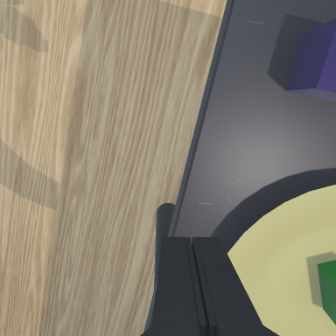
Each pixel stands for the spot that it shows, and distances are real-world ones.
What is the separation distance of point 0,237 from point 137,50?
0.870m

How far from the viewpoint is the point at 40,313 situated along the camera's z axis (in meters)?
1.129

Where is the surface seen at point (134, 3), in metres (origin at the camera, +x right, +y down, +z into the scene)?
(-0.107, -0.525, 0.858)

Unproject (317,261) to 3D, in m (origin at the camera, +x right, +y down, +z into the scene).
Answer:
(0.147, 0.092, 0.264)

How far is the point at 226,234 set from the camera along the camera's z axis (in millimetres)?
259

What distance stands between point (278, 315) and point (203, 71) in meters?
0.797

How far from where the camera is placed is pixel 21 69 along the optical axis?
89.6cm

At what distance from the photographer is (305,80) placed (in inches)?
7.83

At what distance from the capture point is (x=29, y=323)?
113.9 centimetres

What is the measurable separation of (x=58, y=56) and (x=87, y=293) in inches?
36.09

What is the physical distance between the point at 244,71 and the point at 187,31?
75.5cm

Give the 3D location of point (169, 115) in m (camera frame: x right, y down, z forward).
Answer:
(0.005, -0.187, 0.946)

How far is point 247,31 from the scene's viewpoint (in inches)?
8.49

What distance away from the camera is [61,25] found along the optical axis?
868 mm

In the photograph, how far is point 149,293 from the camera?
3.676 ft

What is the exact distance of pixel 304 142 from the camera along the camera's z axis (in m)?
0.239
